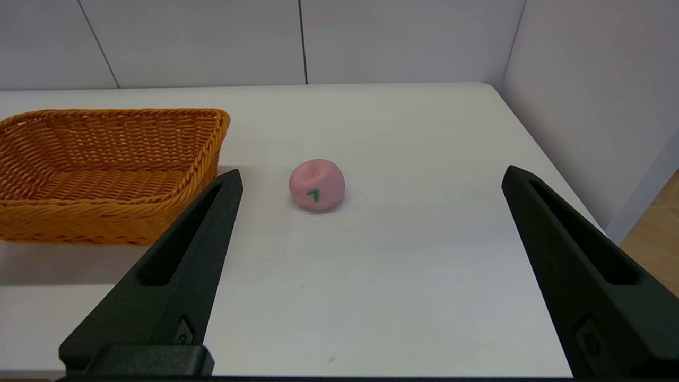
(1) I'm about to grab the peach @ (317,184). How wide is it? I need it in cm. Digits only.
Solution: 5.9
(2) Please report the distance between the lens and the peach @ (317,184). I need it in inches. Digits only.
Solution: 13.8
